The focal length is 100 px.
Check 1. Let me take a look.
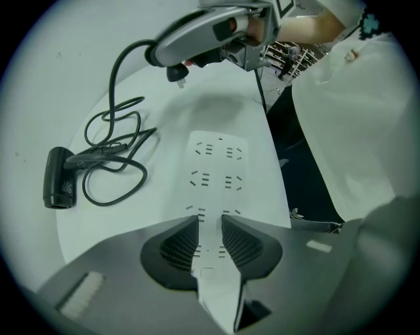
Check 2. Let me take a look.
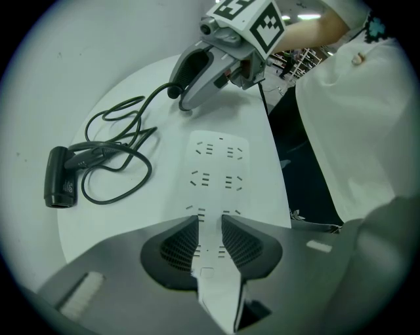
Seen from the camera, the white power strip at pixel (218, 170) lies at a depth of 13.1 cm.
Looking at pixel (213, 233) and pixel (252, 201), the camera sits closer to pixel (213, 233).
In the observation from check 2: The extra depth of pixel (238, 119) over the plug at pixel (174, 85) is 6.6 cm.
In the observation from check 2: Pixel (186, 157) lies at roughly 13.2 cm from the camera.
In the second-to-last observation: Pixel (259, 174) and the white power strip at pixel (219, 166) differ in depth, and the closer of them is the white power strip at pixel (219, 166).
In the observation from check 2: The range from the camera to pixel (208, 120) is 17.9 cm.
